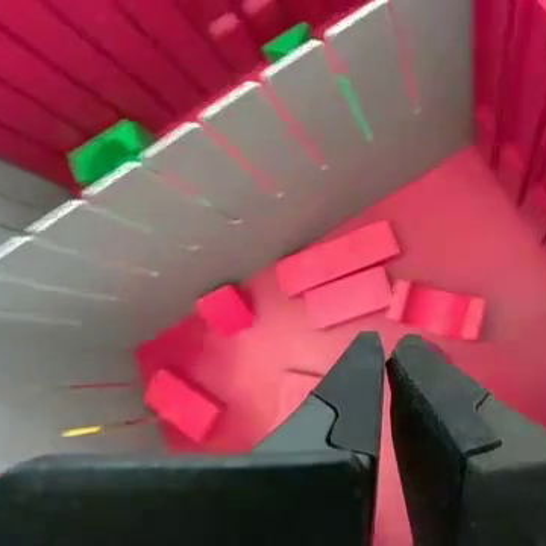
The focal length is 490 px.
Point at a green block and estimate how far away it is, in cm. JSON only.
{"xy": [117, 146], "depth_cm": 38.5}
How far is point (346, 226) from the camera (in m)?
0.387
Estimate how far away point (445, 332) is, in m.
0.344
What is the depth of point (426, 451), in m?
0.073
